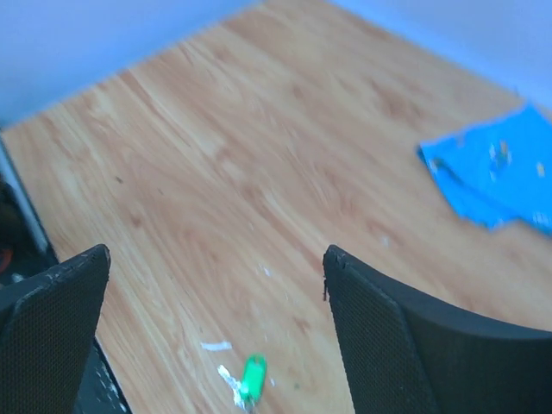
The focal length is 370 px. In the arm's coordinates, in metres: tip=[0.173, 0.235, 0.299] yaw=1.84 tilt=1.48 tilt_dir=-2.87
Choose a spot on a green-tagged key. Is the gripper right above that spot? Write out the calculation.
Green-tagged key: pixel (255, 368)
Going straight down, the gripper lands at: (253, 382)
Offset right in the image ≈ 0.003 m
Offset up in the image ≈ 0.014 m
Image right, in the arm's axes = (cos(yaw), sin(yaw)) = (cos(1.84), sin(1.84)) = (-0.266, 0.964)
Image up, in the arm's axes = (-sin(yaw), cos(yaw)) = (-0.964, -0.266)
Move = offset right · image right + offset up · image up = 0.003 · (-0.266, 0.964) + 0.014 · (-0.964, -0.266) = (-0.014, -0.001) m
New position = tip + move = (0.173, 0.235) + (-0.014, -0.001) = (0.159, 0.234) m
Distance to move = √((-0.014)² + (-0.001)²) = 0.014 m
Lined up (within 0.02 m)? 0.014 < 0.02, so yes
